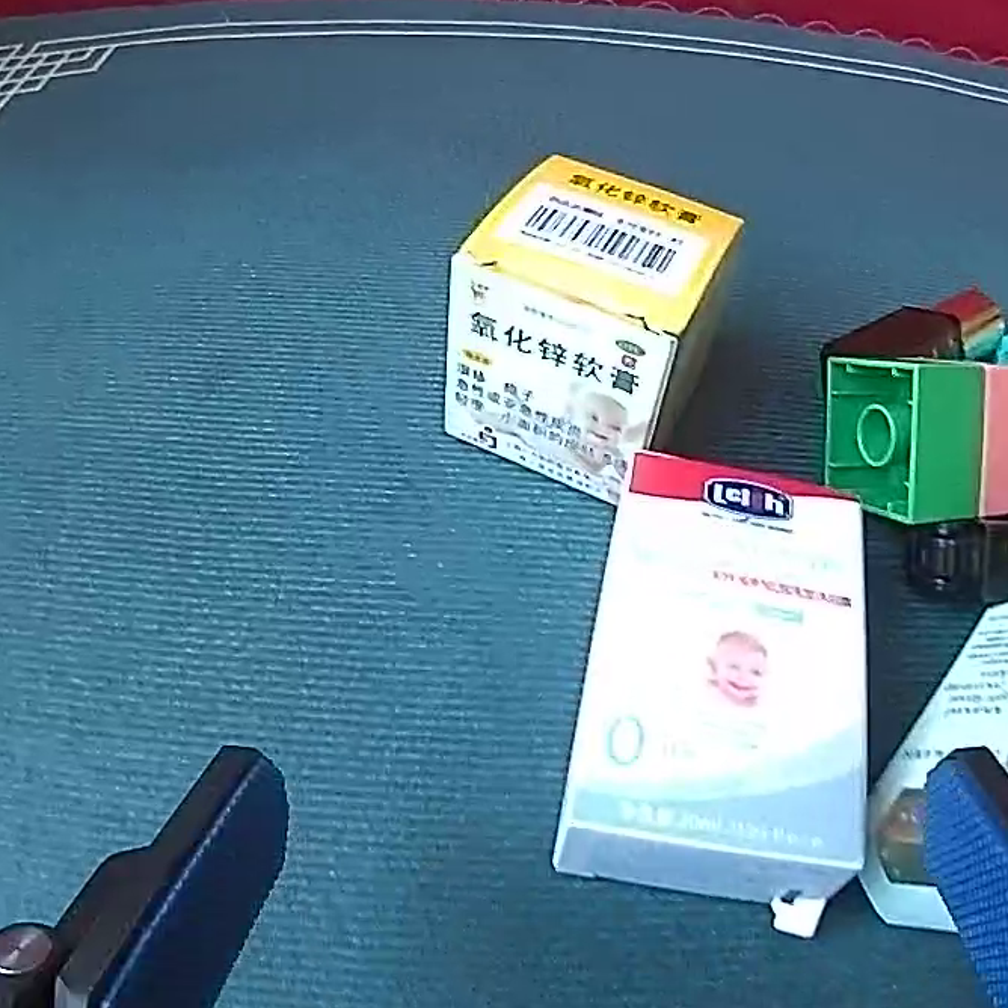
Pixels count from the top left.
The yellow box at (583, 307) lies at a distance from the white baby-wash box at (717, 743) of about 7.7 centimetres.
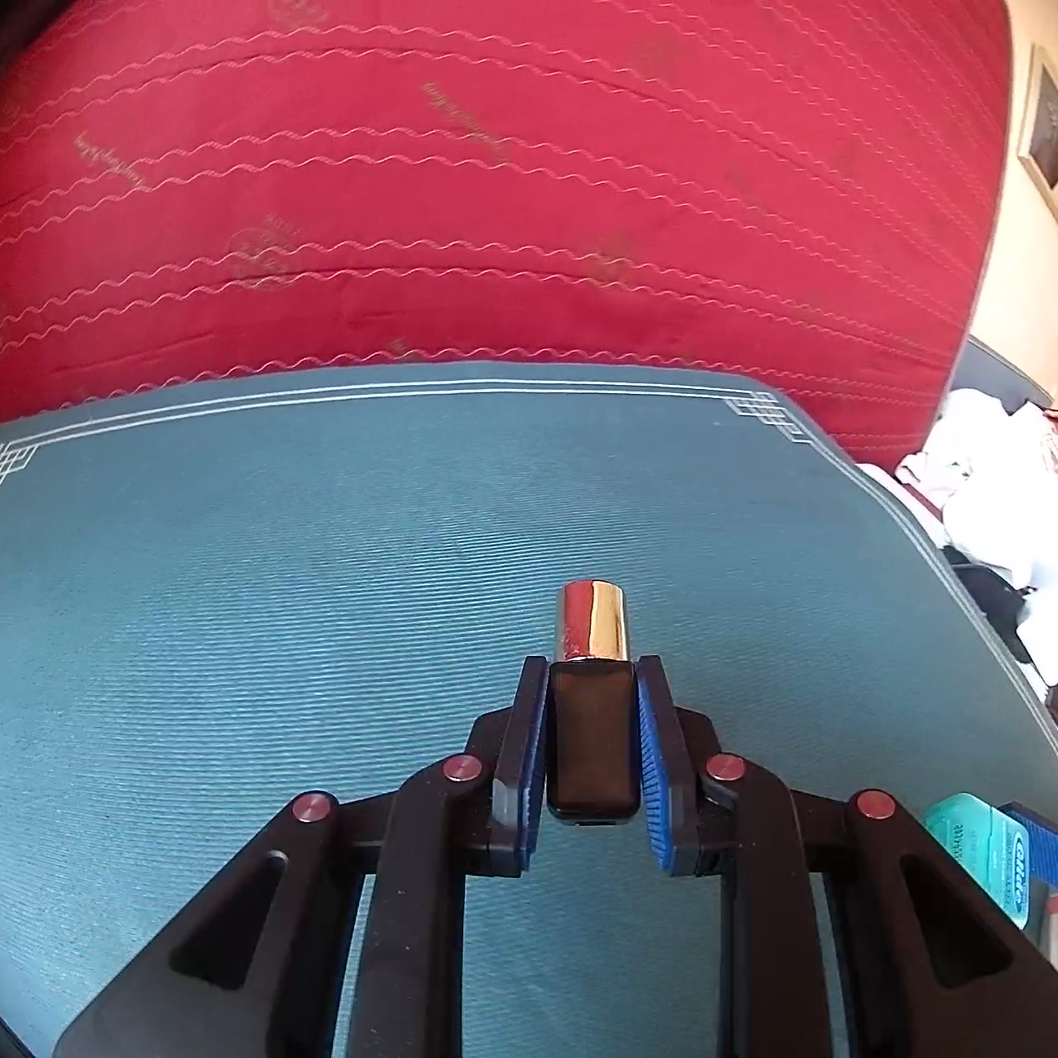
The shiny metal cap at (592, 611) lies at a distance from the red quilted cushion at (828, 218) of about 65.0 centimetres.
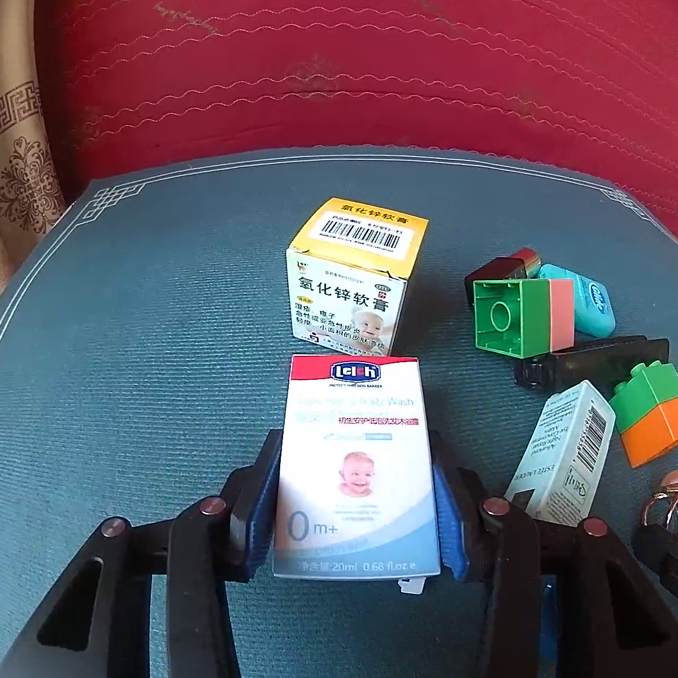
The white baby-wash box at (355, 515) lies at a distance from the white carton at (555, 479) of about 6.4 centimetres.
